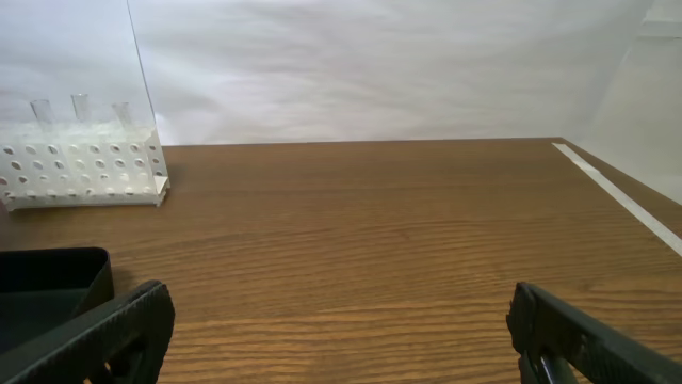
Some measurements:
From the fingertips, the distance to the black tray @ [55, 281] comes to 33.9 centimetres.
